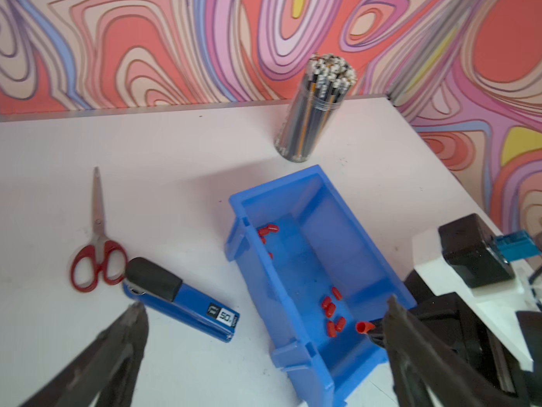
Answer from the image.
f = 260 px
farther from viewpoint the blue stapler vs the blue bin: The blue bin
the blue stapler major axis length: 0.14 m
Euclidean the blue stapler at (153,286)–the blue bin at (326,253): 0.25 m
